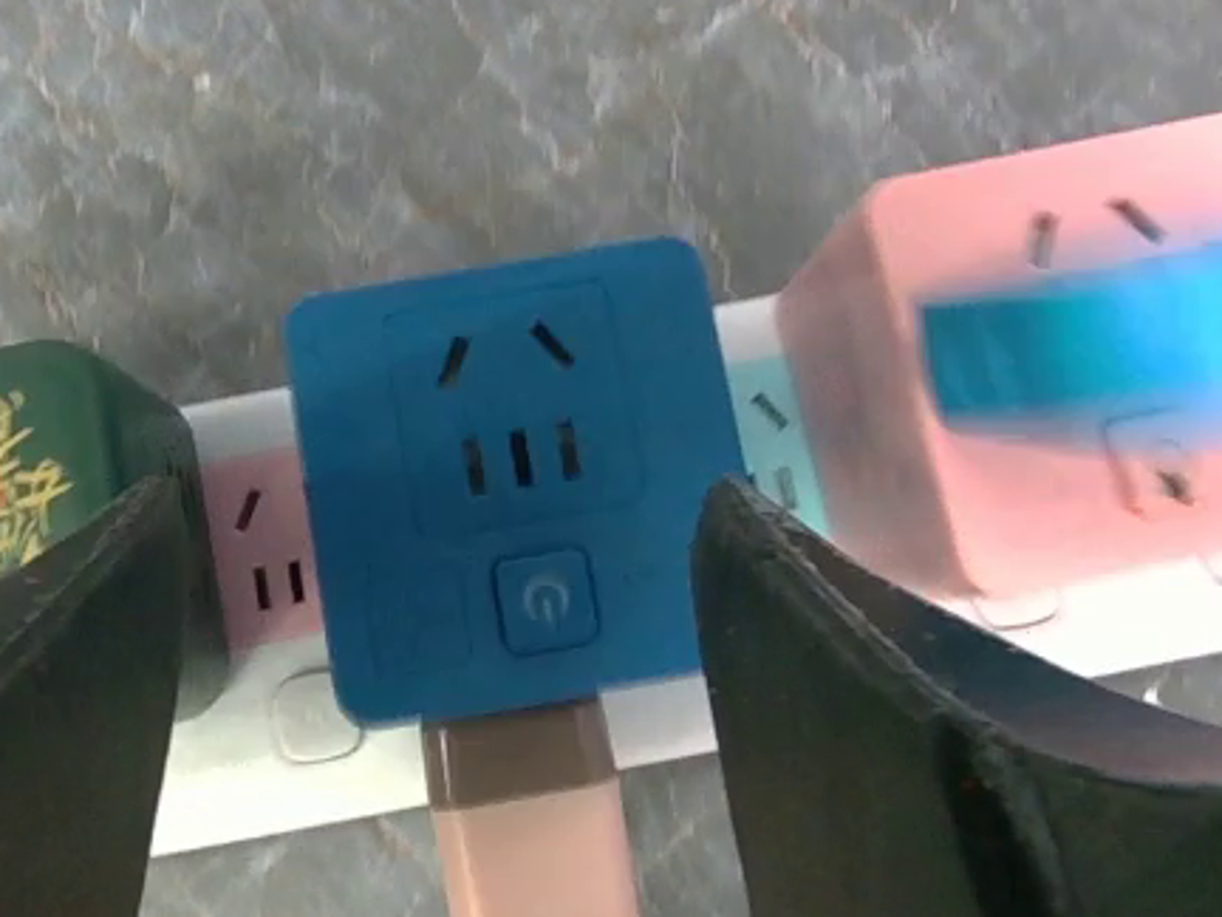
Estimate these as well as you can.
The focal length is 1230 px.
If you number the objects in this photo along a horizontal line so that the white power strip gets a smaller number than the plug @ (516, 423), do you start counting from the right or left? Answer: Left
Is the white power strip more or less of a hazard to an arm working on the right side of the view than to one on the left? Answer: Less
If the photo were read like a map with north at the top, which of the orange USB socket or the plug would be further north? Answer: The plug
